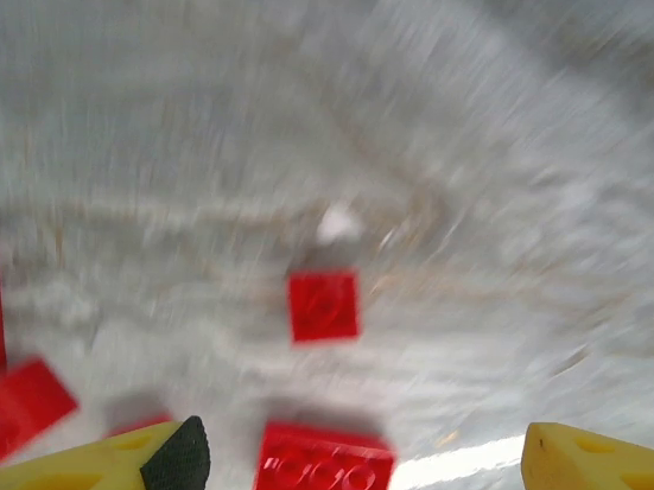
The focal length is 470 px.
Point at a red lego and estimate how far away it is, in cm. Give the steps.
Position in the image: (310, 468)
Edges: (260, 459), (389, 479)
Size in pixels = √((389 - 260)² + (479 - 459)²) = 131 px
True size ≈ 6.1 cm
Distance from the camera = focal length · true size / size in pixels = 470 · 6.1 / 131 = 21.9 cm
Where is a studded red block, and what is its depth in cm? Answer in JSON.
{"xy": [29, 400], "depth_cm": 20.4}
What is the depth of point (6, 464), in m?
0.21
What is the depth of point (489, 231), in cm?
24.8
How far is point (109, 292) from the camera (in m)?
0.22
